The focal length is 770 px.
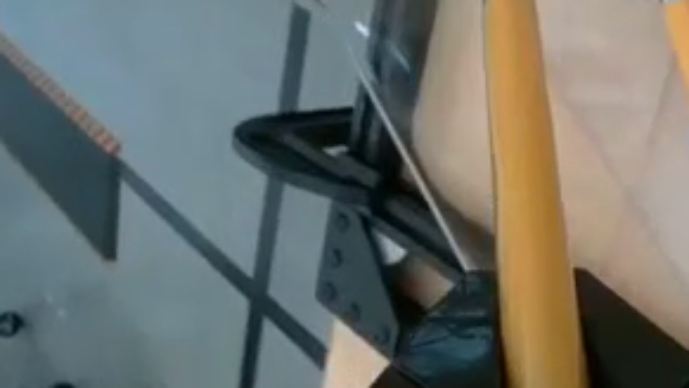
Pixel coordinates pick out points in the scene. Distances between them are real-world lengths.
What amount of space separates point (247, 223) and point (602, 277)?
1920mm

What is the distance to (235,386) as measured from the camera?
240.2 centimetres

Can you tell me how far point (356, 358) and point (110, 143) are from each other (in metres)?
2.474

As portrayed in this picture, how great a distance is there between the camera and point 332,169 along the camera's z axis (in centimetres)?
37.0

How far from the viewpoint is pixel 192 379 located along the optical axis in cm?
259.5

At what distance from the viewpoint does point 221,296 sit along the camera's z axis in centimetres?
236.3

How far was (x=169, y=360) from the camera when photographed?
8.870 ft

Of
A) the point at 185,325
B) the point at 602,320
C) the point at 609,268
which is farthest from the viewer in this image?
the point at 185,325

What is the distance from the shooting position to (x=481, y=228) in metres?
0.340

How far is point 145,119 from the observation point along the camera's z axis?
8.285 ft

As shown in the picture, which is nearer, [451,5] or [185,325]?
[451,5]

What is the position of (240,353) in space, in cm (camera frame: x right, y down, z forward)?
(-29.7, 47.1, 234.0)

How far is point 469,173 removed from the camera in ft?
1.107

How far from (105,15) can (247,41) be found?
31.32 inches

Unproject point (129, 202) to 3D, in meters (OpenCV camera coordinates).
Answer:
(-0.713, 0.026, 2.716)

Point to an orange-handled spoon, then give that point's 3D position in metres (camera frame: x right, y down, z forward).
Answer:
[505, 152], at (0.020, -0.005, 0.093)

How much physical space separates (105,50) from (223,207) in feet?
2.561

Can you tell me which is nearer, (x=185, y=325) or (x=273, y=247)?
(x=273, y=247)
